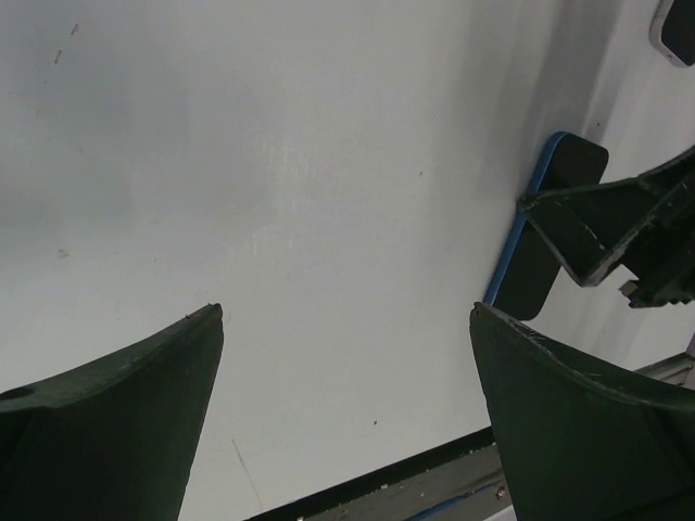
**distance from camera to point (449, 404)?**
35.1 cm.

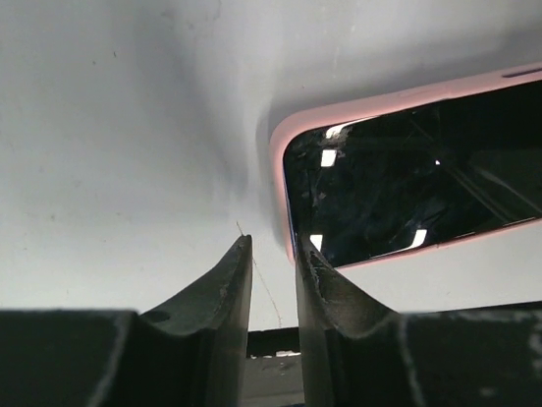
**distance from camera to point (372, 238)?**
16.3 cm.

